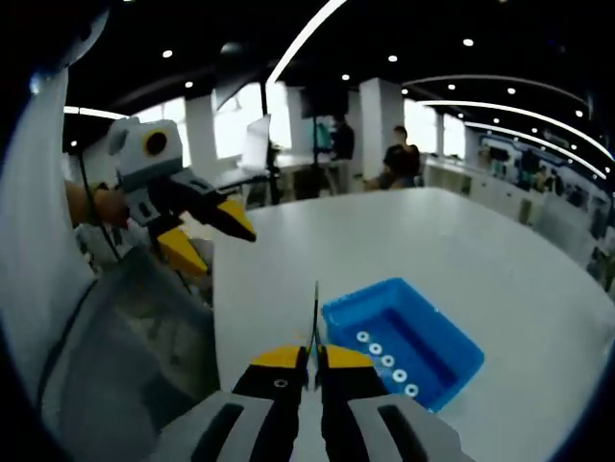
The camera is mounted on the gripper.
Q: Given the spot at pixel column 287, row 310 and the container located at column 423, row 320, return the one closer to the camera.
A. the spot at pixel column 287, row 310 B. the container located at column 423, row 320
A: B
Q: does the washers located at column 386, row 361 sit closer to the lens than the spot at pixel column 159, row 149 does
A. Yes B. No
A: B
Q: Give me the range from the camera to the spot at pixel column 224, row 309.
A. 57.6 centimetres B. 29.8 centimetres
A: B
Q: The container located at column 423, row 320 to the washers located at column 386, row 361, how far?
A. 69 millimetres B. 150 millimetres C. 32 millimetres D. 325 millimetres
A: A
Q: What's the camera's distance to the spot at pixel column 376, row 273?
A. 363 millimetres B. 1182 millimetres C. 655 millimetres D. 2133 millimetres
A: A
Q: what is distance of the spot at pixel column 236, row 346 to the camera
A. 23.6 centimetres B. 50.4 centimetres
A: A
